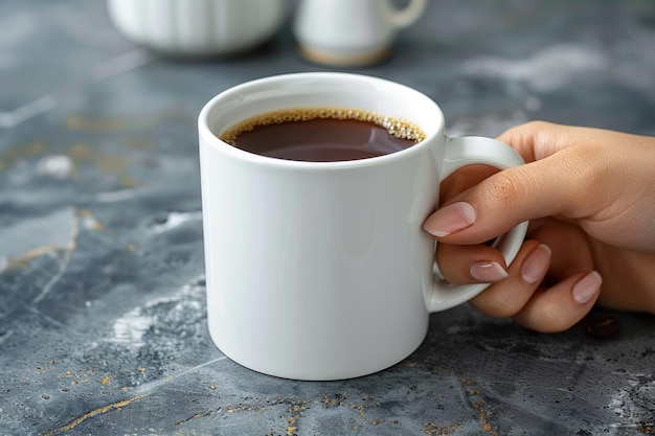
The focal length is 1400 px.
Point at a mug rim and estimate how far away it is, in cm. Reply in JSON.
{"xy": [313, 164], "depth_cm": 44.0}
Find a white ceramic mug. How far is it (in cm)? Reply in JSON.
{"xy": [330, 233], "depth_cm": 45.0}
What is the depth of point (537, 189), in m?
0.471
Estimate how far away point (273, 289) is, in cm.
46.2
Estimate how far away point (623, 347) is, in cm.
50.3
